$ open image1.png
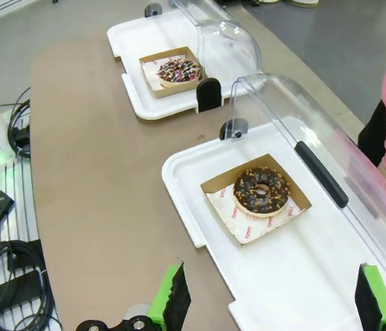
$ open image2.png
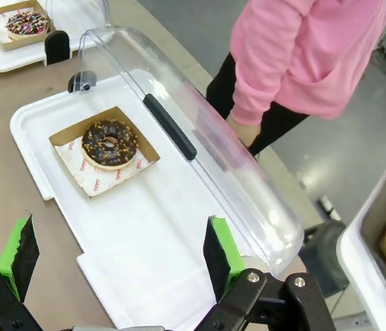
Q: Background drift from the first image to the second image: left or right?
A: Left
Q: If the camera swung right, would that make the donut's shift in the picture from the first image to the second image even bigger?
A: Yes
